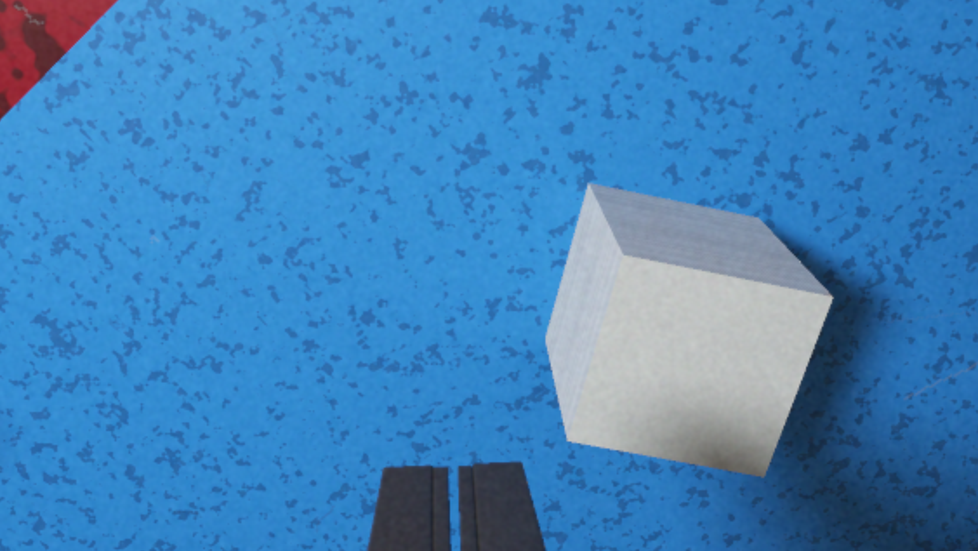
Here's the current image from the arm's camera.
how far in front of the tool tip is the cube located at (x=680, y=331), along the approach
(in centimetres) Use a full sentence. The along-axis distance from the fingertips to the cube located at (x=680, y=331) works out to 5.1 cm.
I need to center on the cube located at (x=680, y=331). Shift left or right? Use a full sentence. To line up with the cube located at (x=680, y=331), the gripper must shift right.
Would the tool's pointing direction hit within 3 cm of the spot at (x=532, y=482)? No.
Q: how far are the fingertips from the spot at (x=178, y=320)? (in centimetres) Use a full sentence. Measured from the fingertips, the spot at (x=178, y=320) is 10.7 cm away.
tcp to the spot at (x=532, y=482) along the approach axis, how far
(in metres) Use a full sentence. The forward distance from the fingertips along the approach axis to the spot at (x=532, y=482) is 0.088 m.
